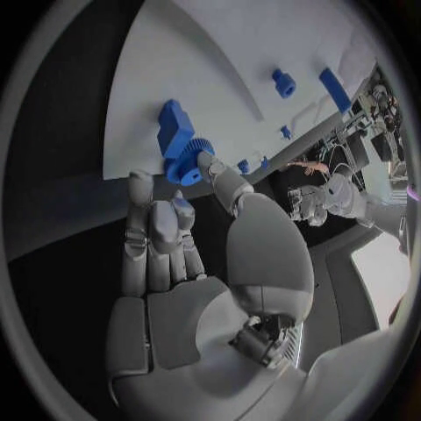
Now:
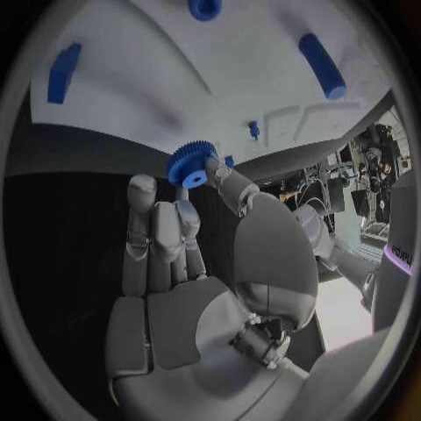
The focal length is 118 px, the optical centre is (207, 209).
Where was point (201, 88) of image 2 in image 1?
[254, 118]
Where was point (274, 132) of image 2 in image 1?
[300, 126]
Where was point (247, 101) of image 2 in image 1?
[282, 115]
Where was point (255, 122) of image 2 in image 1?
[285, 126]
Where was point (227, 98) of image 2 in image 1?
[270, 119]
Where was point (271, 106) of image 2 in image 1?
[297, 111]
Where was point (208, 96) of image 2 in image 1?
[258, 122]
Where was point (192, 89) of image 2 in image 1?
[249, 121]
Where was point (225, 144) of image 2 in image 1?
[263, 149]
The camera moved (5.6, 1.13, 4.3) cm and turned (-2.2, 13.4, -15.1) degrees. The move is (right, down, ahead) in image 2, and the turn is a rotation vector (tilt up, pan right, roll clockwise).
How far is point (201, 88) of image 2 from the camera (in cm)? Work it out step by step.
Match in image 1: (254, 118)
Lens distortion: too large to triangulate
Depth ≈ 8.8 cm
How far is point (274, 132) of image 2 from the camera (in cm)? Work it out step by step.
Match in image 1: (300, 126)
Lens distortion: too large to triangulate
Depth ≈ 16.5 cm
